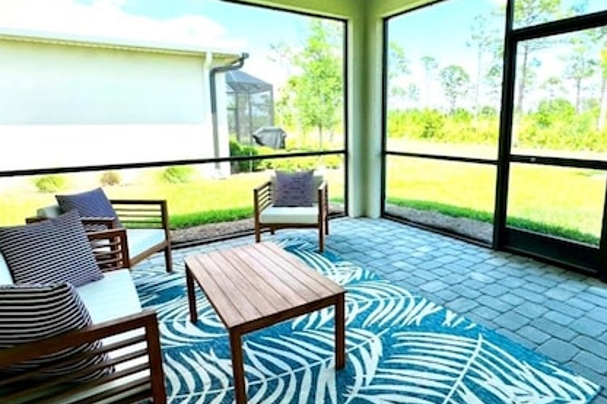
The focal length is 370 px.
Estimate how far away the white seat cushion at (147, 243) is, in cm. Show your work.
Opposite edges: (127, 242), (165, 242)
Actual size ≈ 30.6 cm
Size in pixels = 165 - 127 = 38 px
Depth = focal length * actual size / size in pixels = 370 * 30.6 / 38 = 297.9 cm
